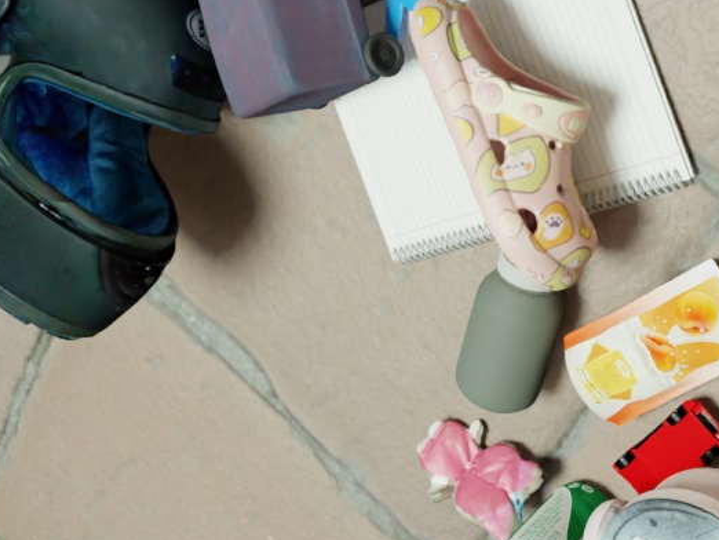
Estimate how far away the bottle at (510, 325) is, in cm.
83.3
